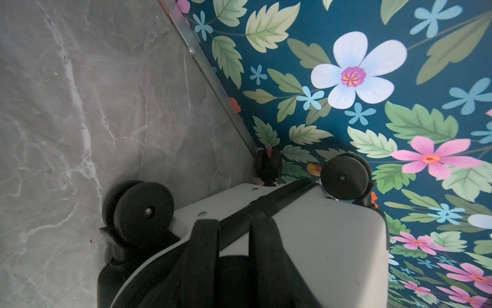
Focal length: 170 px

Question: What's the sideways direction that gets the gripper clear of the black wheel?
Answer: right

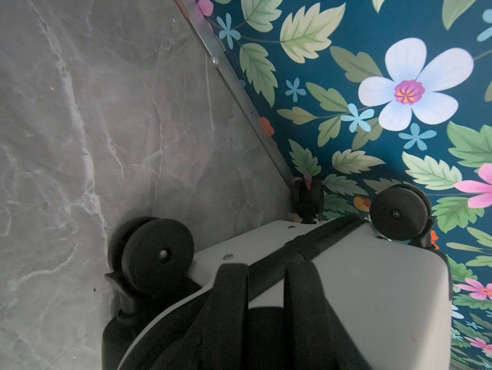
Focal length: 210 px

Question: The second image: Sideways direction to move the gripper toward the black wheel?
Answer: left

